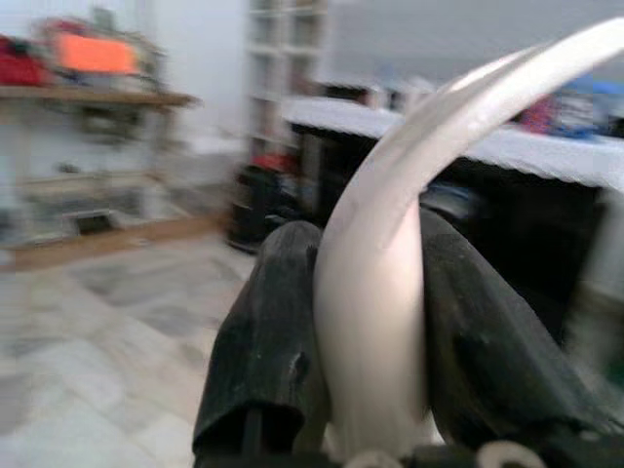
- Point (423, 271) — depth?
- 6.6 centimeters.
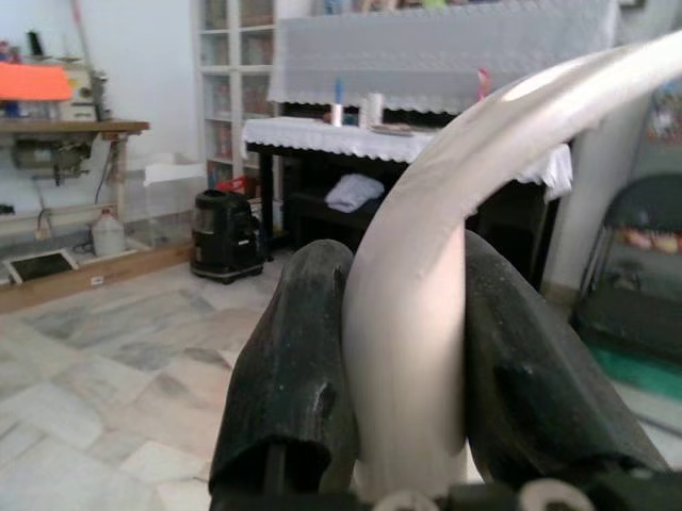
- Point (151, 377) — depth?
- 123.1 centimeters.
